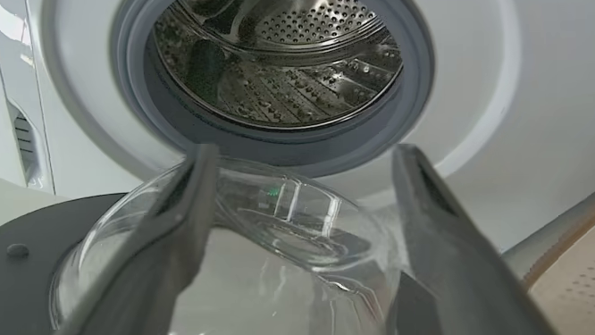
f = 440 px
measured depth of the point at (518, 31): 38.8 centimetres
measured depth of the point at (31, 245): 37.9 centimetres
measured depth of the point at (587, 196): 60.2 centimetres
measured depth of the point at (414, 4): 39.4 centimetres
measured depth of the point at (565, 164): 54.6 centimetres
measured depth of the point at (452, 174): 56.4 centimetres
